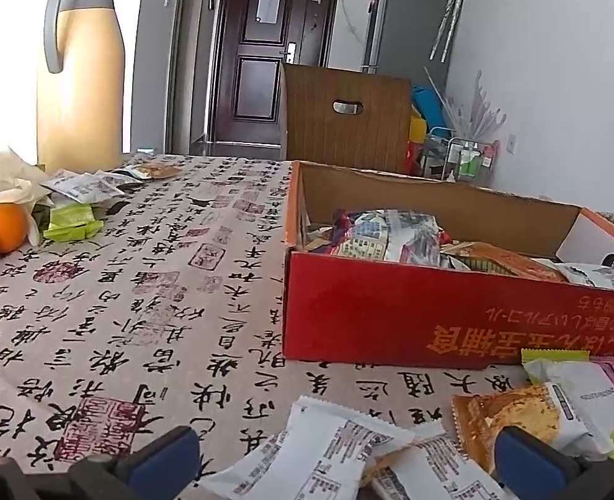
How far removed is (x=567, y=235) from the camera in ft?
1.565

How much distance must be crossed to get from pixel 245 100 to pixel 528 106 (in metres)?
3.409

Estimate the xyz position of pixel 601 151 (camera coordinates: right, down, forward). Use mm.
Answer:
(947, -357, 1281)

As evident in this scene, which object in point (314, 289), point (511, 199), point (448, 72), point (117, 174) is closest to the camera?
point (314, 289)

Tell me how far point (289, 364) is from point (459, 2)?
10.641ft

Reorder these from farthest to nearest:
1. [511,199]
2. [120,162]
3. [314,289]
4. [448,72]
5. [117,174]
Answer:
[448,72], [120,162], [117,174], [511,199], [314,289]

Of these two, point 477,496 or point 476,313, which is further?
point 476,313

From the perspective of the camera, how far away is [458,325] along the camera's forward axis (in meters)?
0.260

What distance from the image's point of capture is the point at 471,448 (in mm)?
203

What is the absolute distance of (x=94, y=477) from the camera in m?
0.078

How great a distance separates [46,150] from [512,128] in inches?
77.13

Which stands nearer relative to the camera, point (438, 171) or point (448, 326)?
point (448, 326)

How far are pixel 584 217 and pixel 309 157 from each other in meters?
0.900

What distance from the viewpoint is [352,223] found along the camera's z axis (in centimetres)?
33.5

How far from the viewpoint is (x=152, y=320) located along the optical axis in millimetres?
299

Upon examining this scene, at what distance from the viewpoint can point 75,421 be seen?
20.4 centimetres

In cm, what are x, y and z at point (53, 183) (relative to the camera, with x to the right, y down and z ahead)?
(-26.8, -7.8, 43.7)

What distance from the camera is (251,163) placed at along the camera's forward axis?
748 millimetres

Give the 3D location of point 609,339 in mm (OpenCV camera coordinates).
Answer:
(209, 56, 268)

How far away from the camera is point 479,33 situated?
7.964 feet

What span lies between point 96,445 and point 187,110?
409.3 cm

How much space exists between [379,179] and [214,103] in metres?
4.577

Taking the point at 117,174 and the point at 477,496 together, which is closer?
the point at 477,496
